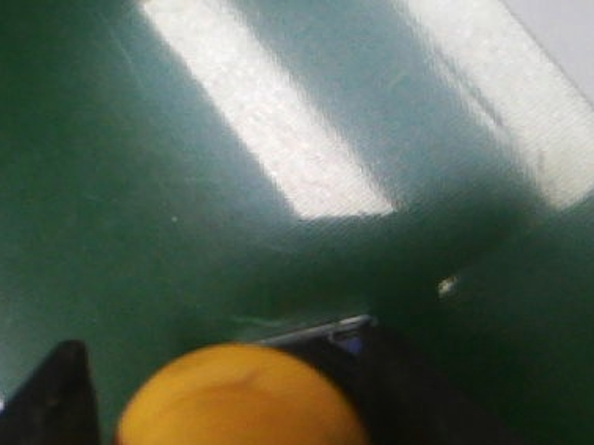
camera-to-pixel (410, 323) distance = 17.5 centimeters
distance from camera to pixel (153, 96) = 18.3 centimeters
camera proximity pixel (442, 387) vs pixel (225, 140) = pixel (442, 387)
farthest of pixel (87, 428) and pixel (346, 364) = pixel (346, 364)
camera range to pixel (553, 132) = 17.3 centimeters
